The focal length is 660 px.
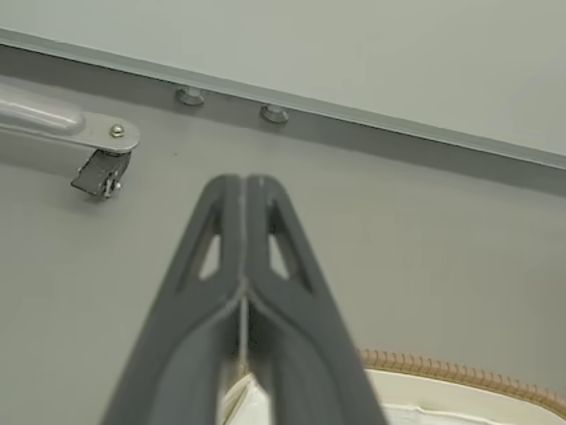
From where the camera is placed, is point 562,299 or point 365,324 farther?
point 562,299

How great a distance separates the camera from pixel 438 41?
69.7 centimetres

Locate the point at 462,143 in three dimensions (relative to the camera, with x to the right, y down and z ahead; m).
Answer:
(0.220, -0.087, 0.804)

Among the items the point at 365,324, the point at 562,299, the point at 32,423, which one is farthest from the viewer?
the point at 562,299

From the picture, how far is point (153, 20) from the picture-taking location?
66.8cm

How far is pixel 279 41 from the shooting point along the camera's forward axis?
2.271 feet

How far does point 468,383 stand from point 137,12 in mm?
473

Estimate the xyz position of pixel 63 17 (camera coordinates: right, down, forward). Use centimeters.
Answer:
(-23.5, -21.0, 66.2)

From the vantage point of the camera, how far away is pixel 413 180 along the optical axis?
2.727ft

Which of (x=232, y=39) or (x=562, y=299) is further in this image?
(x=562, y=299)

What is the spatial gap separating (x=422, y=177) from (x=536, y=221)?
151 millimetres

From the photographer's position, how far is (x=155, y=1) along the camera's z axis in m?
0.653

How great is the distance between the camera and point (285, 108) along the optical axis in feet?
2.505

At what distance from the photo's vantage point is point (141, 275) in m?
0.620

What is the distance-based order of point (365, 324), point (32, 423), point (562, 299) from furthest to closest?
point (562, 299), point (365, 324), point (32, 423)

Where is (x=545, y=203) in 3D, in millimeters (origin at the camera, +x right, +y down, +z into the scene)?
(344, -15, 878)

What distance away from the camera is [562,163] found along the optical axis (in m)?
0.829

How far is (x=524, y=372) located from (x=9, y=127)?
22.16 inches

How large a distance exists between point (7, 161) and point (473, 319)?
0.520m

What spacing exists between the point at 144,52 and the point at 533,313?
0.515m

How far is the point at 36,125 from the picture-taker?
60.1 centimetres

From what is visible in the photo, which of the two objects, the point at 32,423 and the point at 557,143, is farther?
the point at 557,143

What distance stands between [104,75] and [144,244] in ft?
0.892
